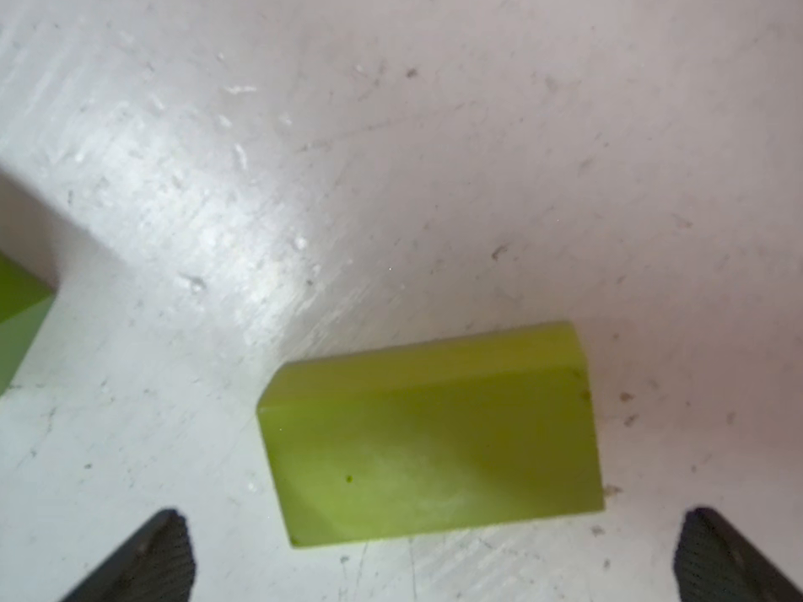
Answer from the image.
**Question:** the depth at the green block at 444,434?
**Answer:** Approx. 103 millimeters.

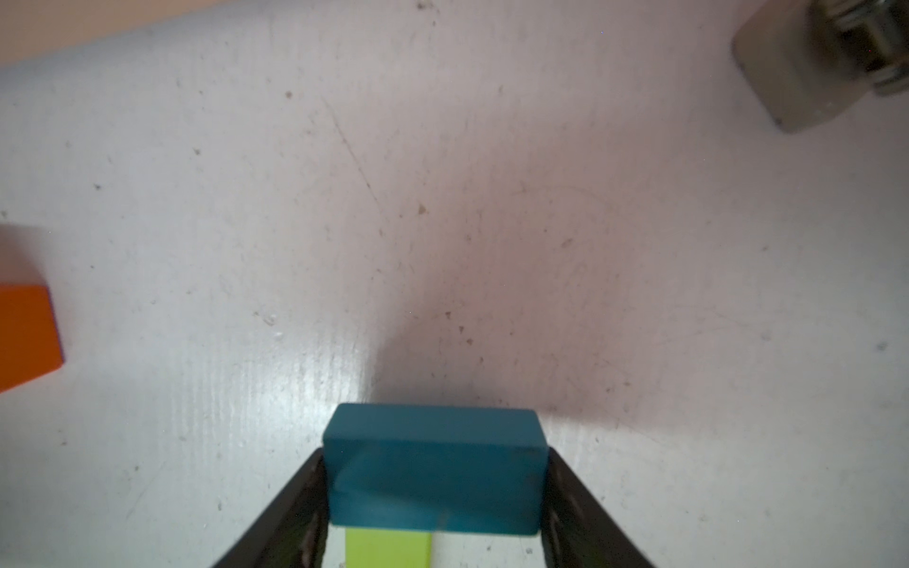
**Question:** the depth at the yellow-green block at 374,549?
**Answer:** Approx. 110 millimeters.

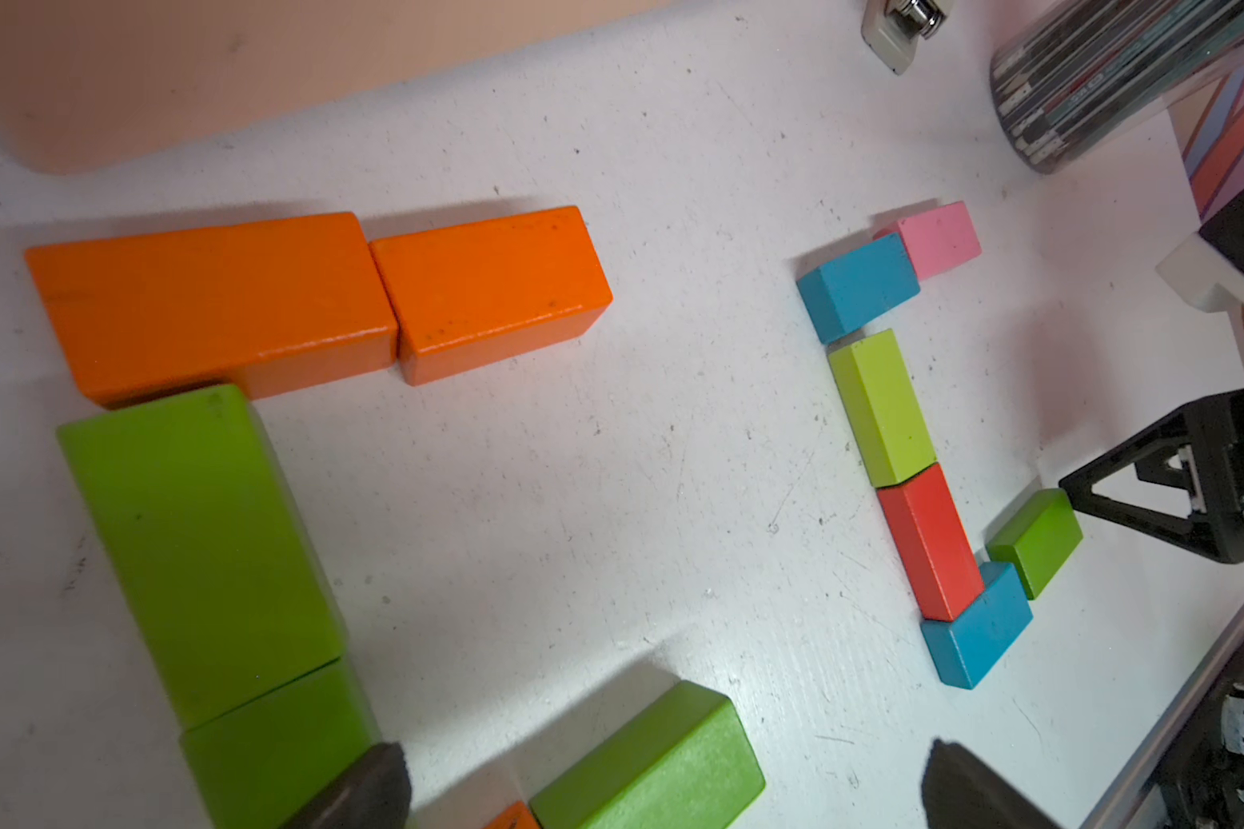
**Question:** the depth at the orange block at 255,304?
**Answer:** Approx. 116 millimeters.

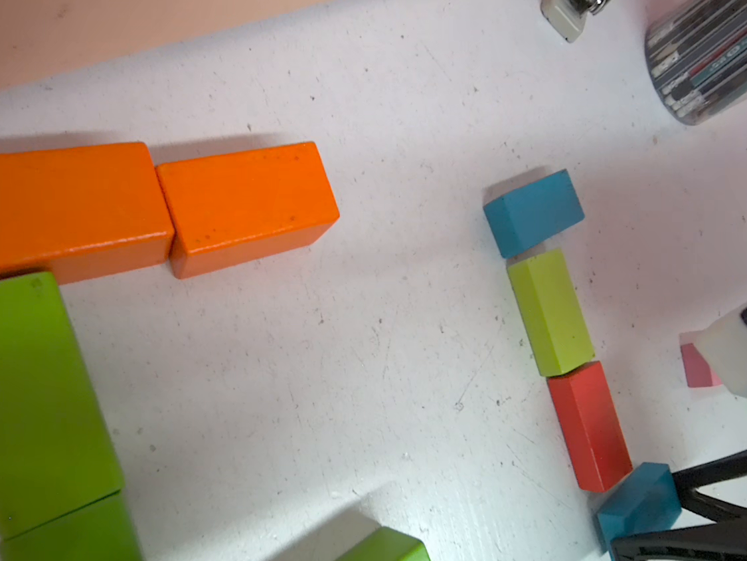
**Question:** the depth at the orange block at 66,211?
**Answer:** Approx. 124 millimeters.

